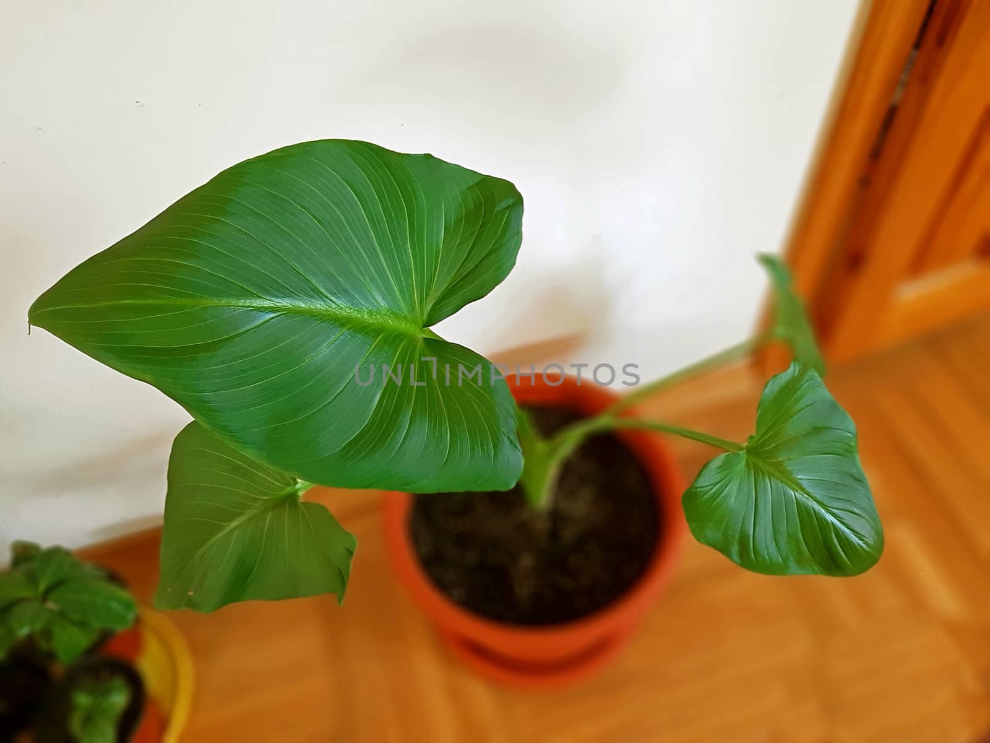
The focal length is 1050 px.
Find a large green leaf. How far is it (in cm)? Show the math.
Location: (314, 314)
Edges: (68, 275), (508, 389)
Size in the image = sqrt((508 - 68)**2 + (389 - 275)**2) = 455 px
True size ~ 24.9 cm
Depth = focal length * true size / size in the image = 1050 * 24.9 / 455 = 57.5 cm
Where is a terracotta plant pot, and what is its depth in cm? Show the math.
Location: (568, 637)
Edges: (473, 667), (658, 435)
Size in the image = sqrt((658 - 473)**2 + (667 - 435)**2) = 297 px
True size ~ 24.8 cm
Depth = focal length * true size / size in the image = 1050 * 24.8 / 297 = 87.7 cm
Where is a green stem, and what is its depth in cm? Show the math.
Location: (607, 420)
Edges: (520, 478), (770, 339)
Size in the image = sqrt((770 - 520)**2 + (478 - 339)**2) = 286 px
True size ~ 22.9 cm
Depth = focal length * true size / size in the image = 1050 * 22.9 / 286 = 84.1 cm
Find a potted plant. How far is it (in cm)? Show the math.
Location: (433, 413)
Edges: (59, 282), (866, 568)
Size in the image = sqrt((866 - 59)**2 + (568 - 282)**2) = 856 px
True size ~ 50.0 cm
Depth = focal length * true size / size in the image = 1050 * 50.0 / 856 = 61.3 cm
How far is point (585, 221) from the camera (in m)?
0.809
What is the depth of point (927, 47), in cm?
80.0
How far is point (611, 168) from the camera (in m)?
0.782
